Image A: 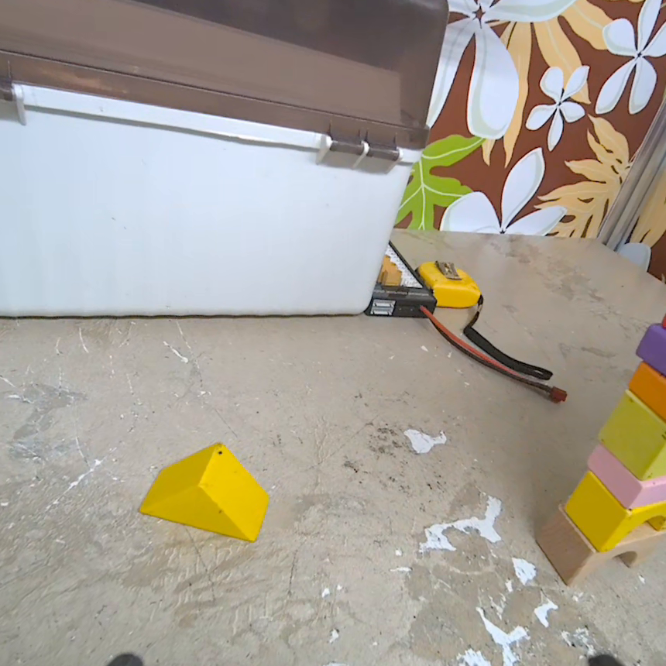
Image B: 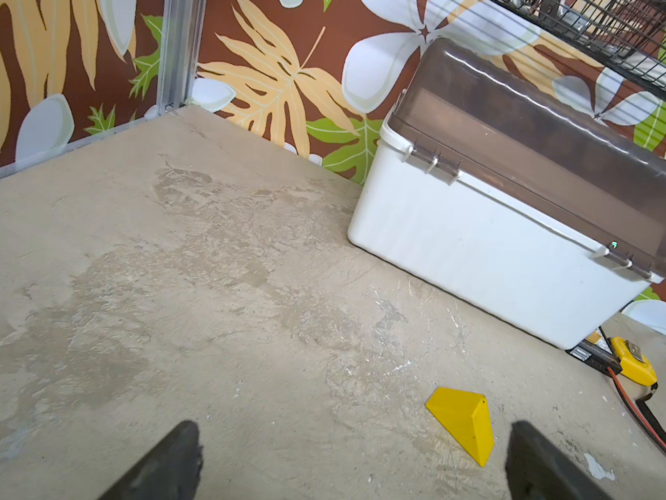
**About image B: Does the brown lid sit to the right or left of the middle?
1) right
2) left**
1)

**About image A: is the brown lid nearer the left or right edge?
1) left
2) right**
1)

